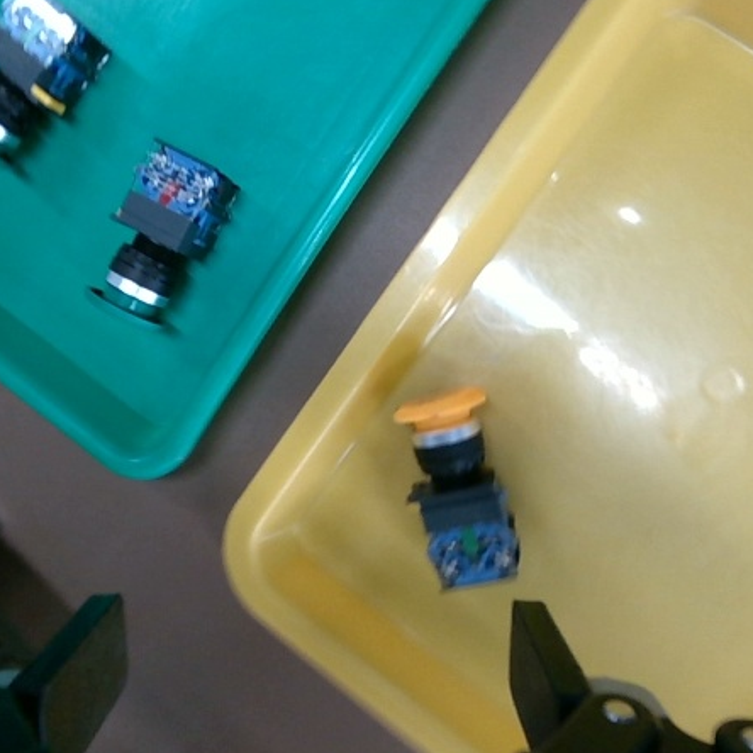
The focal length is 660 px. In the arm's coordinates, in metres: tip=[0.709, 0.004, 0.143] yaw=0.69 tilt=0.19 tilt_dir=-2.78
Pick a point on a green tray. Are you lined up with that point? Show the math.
Green tray: pixel (282, 73)
Going straight down, the gripper lands at: (396, 492)
Gap right in the image: about -0.050 m
Gap up in the image: about 0.191 m
Image right, in the arm's axes = (cos(yaw), sin(yaw)) = (cos(0.69), sin(0.69)) = (0.771, 0.637)
Image up, in the arm's axes = (-sin(yaw), cos(yaw)) = (-0.637, 0.771)
Move = gap right * image right + gap up * image up = -0.050 * (0.771, 0.637) + 0.191 * (-0.637, 0.771) = (-0.160, 0.115) m
New position = tip + move = (0.709, 0.004) + (-0.160, 0.115) = (0.549, 0.119) m
Length of the move = sqrt((-0.160)^2 + 0.115^2) = 0.197 m
Lined up (within 0.02 m)? 0.197 >= 0.02, so no
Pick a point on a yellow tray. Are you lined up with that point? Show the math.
Yellow tray: pixel (662, 268)
Going straight down, the gripper lands at: (396, 492)
Gap right in the image: about 0.111 m
Gap up in the image: about 0.097 m
Image right, in the arm's axes = (cos(yaw), sin(yaw)) = (cos(0.69), sin(0.69)) = (0.771, 0.637)
Image up, in the arm's axes = (-sin(yaw), cos(yaw)) = (-0.637, 0.771)
Move = gap right * image right + gap up * image up = 0.111 * (0.771, 0.637) + 0.097 * (-0.637, 0.771) = (0.024, 0.145) m
New position = tip + move = (0.709, 0.004) + (0.024, 0.145) = (0.733, 0.149) m
Length of the move = sqrt(0.024^2 + 0.145^2) = 0.147 m
Lined up (within 0.02 m)? 0.147 >= 0.02, so no
